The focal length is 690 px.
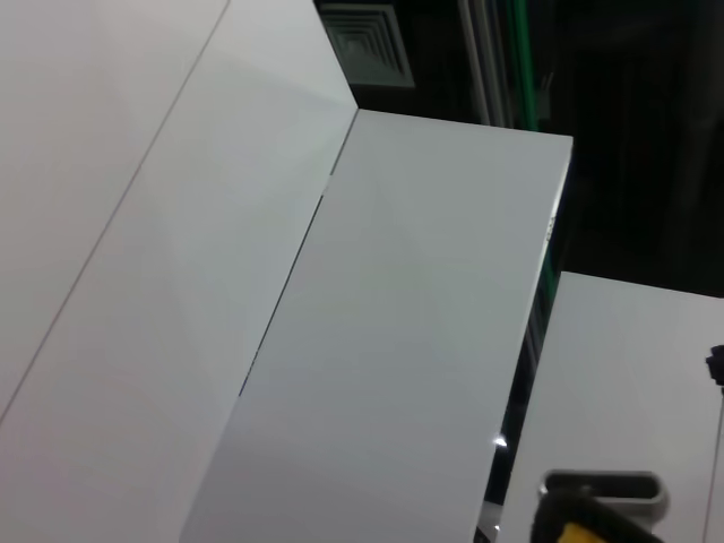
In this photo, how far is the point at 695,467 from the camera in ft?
4.55

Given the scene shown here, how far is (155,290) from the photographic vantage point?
33.25 inches

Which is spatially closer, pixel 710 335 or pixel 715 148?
pixel 710 335

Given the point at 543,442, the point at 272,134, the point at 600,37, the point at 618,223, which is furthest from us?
the point at 618,223

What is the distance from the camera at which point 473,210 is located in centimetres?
108.8

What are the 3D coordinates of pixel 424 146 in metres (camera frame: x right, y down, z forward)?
(0.118, -0.216, 1.156)

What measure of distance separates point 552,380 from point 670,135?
84.80 inches

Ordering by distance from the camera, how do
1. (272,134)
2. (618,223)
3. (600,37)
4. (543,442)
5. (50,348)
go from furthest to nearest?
1. (618,223)
2. (600,37)
3. (543,442)
4. (272,134)
5. (50,348)

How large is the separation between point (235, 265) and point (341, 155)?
31.8 centimetres

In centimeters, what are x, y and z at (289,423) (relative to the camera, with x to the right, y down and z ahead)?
(-9.6, 21.8, 101.1)

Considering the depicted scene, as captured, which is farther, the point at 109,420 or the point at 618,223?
the point at 618,223

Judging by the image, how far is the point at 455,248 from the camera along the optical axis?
106.8 centimetres

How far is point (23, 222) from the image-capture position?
667 mm

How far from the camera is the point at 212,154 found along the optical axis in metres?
0.89

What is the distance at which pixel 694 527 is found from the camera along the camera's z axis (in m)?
1.34

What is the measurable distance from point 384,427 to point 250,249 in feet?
1.05

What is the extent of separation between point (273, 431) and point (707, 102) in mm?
2726

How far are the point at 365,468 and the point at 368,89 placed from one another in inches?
92.18

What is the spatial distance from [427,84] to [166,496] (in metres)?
2.32

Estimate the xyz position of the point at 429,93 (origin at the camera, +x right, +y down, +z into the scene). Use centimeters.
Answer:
(32.0, -77.9, 295.5)

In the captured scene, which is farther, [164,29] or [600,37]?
[600,37]

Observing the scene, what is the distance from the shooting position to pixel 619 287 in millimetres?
1626

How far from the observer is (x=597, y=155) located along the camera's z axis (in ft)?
11.46
